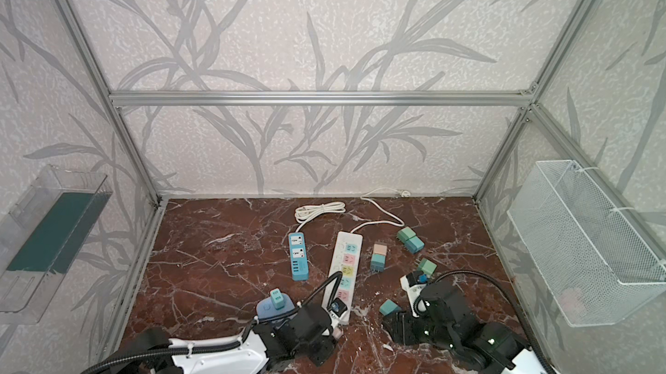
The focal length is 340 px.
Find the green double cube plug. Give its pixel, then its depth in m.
(413, 244), 1.082 m
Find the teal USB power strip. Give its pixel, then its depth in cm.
(297, 241), 108.9 cm
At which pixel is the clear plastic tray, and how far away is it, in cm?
(57, 216), 74.8 cm
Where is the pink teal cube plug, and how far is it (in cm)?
(378, 262), 104.6 cm
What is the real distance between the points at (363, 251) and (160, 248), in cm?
66.1
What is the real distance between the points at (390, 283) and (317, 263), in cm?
22.7
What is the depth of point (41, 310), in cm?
59.8
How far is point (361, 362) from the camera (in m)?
0.871
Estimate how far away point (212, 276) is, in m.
1.038
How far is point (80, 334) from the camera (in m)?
0.880
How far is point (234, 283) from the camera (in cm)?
102.3
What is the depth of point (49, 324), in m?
0.773
